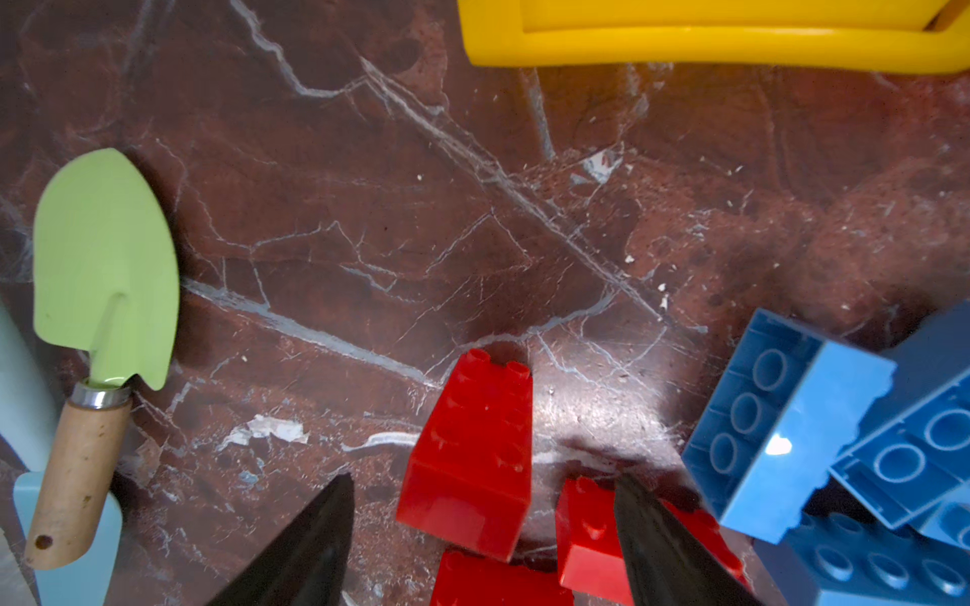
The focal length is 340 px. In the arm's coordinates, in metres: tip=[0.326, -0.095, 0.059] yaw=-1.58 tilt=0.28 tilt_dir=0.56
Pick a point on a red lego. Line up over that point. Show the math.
Red lego: at (466, 493)
Where the gripper would land: (480, 498)
Gap right in the image ≈ -0.002 m
Gap up in the image ≈ 0.007 m
Image right, in the arm's axes = (cos(yaw), sin(yaw)) = (cos(-1.58), sin(-1.58)) = (-0.009, -1.000)
Image up, in the arm's axes = (-sin(yaw), cos(yaw)) = (1.000, -0.009)
Move = gap right × image right + gap up × image up = -0.002 × (-0.009, -1.000) + 0.007 × (1.000, -0.009) = (0.007, 0.002) m
New position = tip + move = (0.326, -0.095) + (0.007, 0.002) = (0.333, -0.093) m
Length of the move = √(0.007² + 0.002²) = 0.007 m
Lined up before the move (within 0.02 m)? 0.007 < 0.02, so yes
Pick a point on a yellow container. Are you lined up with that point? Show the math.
Yellow container: at (783, 23)
Where the gripper would land: (480, 498)
Gap right in the image ≈ 0.067 m
Gap up in the image ≈ 0.111 m
Image right, in the arm's axes = (cos(yaw), sin(yaw)) = (cos(-1.58), sin(-1.58)) = (-0.009, -1.000)
Image up, in the arm's axes = (-sin(yaw), cos(yaw)) = (1.000, -0.009)
Move = gap right × image right + gap up × image up = 0.067 × (-0.009, -1.000) + 0.111 × (1.000, -0.009) = (0.110, -0.068) m
New position = tip + move = (0.326, -0.095) + (0.110, -0.068) = (0.436, -0.163) m
Length of the move = √(0.110² + (-0.068)²) = 0.129 m
Lined up (within 0.02 m)? 0.129 ≥ 0.02, so no
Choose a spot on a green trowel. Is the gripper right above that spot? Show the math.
Green trowel: at (106, 272)
Where the gripper would land: (480, 498)
Gap right in the image ≈ -0.181 m
Gap up in the image ≈ 0.047 m
Image right, in the arm's axes = (cos(yaw), sin(yaw)) = (cos(-1.58), sin(-1.58)) = (-0.009, -1.000)
Image up, in the arm's axes = (-sin(yaw), cos(yaw)) = (1.000, -0.009)
Move = gap right × image right + gap up × image up = -0.181 × (-0.009, -1.000) + 0.047 × (1.000, -0.009) = (0.049, 0.181) m
New position = tip + move = (0.326, -0.095) + (0.049, 0.181) = (0.375, 0.086) m
Length of the move = √(0.049² + 0.181²) = 0.188 m
Lined up (within 0.02 m)? 0.188 ≥ 0.02, so no
